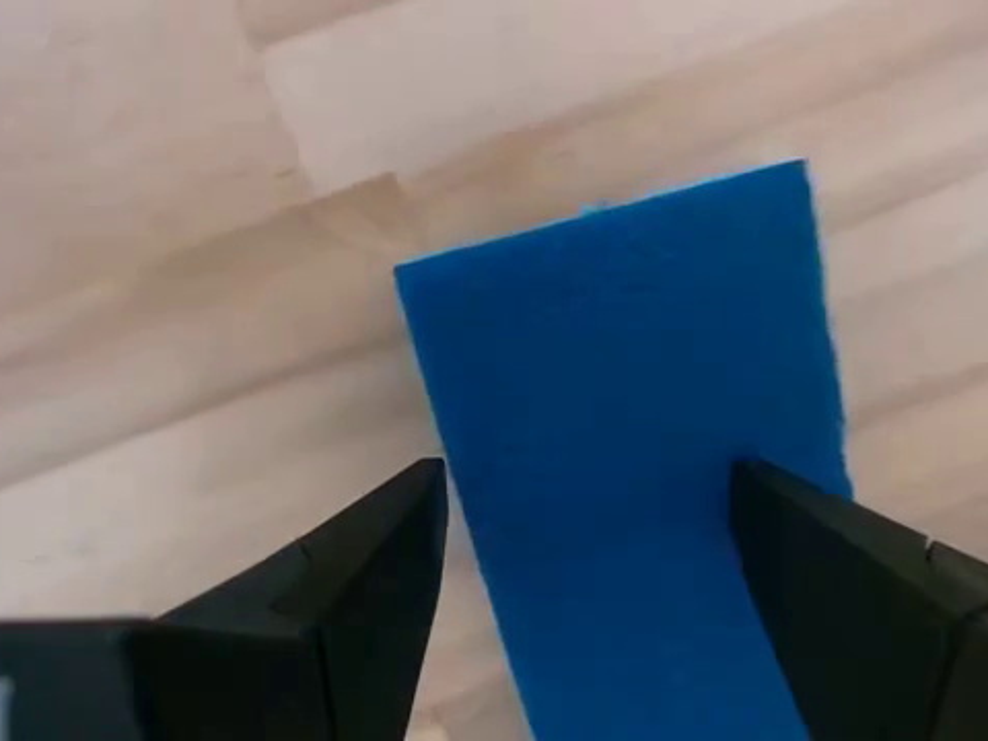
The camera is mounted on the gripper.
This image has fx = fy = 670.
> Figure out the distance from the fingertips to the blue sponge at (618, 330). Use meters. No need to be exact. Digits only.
0.03
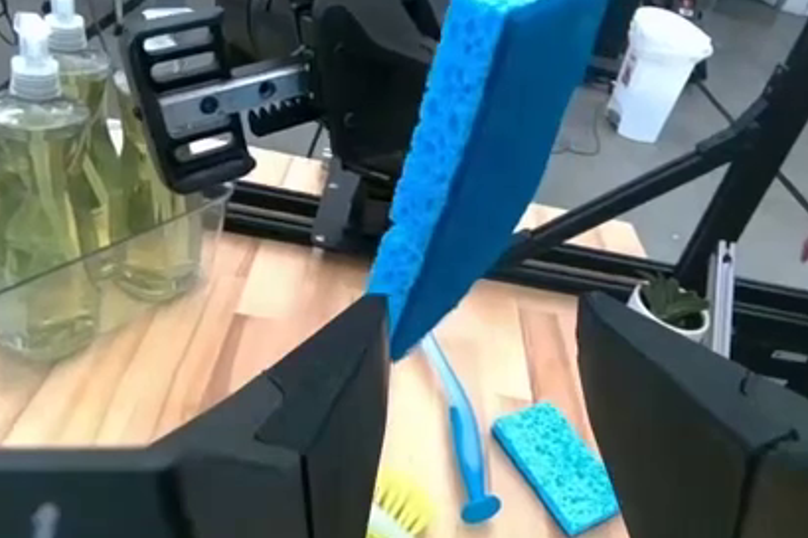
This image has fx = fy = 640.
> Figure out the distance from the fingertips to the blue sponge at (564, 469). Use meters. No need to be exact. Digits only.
0.44
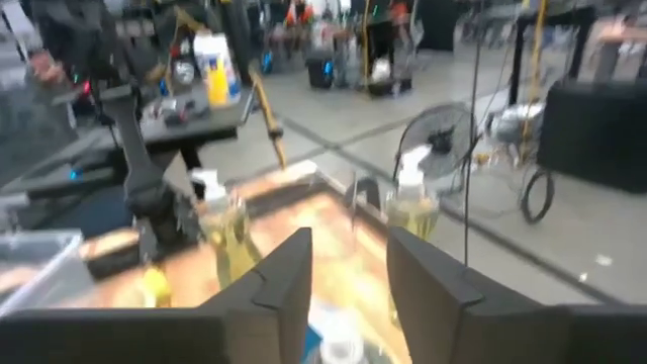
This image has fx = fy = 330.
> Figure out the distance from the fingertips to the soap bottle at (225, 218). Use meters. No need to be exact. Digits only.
0.32
